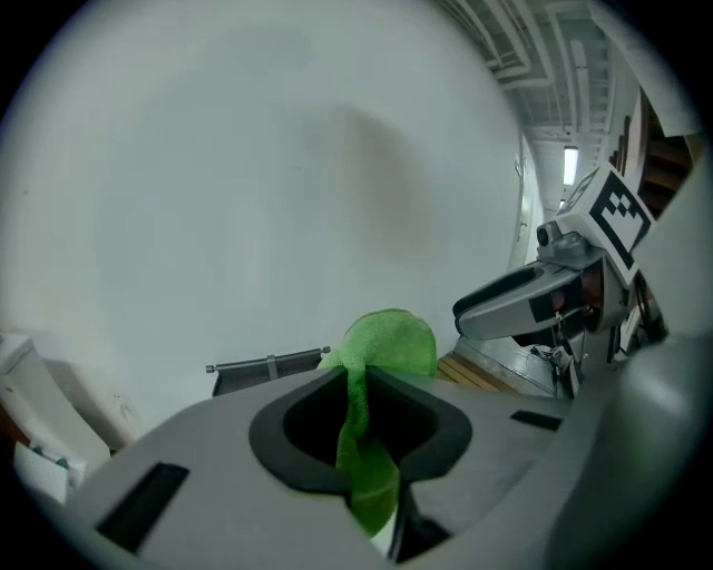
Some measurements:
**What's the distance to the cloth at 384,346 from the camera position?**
11.6 centimetres

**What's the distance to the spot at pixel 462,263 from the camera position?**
77.2 centimetres

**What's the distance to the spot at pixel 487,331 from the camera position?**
11.2 centimetres

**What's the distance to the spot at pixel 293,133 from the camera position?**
27.3 centimetres

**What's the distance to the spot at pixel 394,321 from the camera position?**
12.0 centimetres

